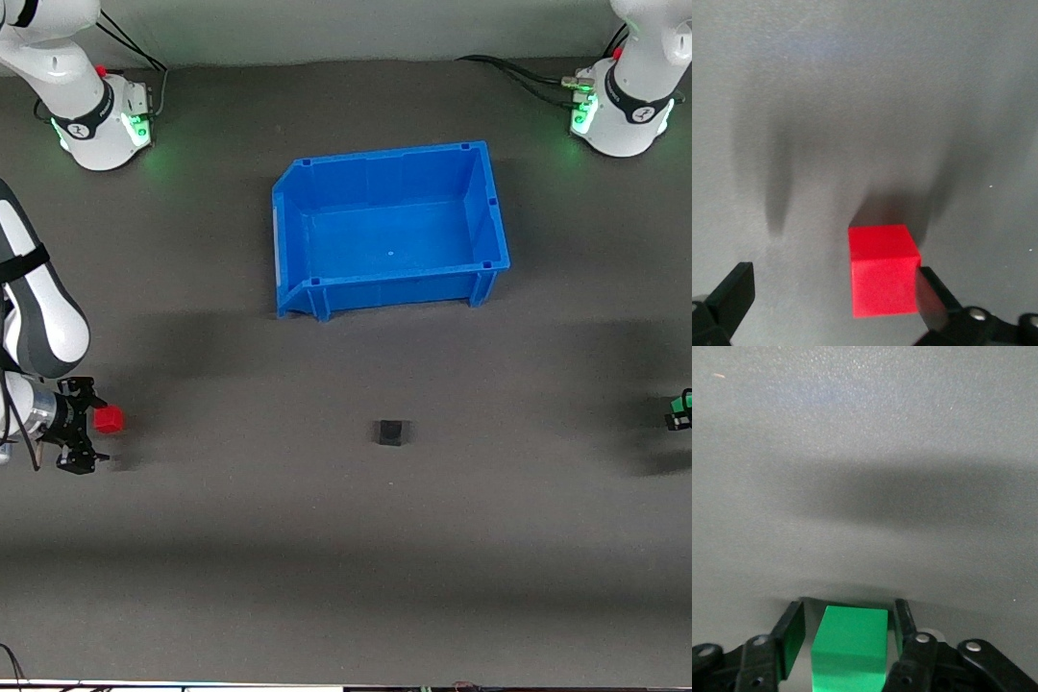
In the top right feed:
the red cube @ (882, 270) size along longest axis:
4.7 cm
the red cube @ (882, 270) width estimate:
3.3 cm
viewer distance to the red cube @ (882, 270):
13.7 cm
